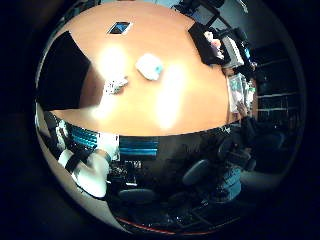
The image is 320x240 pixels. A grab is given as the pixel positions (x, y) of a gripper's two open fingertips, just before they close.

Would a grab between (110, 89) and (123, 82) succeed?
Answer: No

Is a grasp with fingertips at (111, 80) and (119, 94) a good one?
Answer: Yes

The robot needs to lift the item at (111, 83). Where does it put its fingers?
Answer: [[113, 80], [120, 92]]

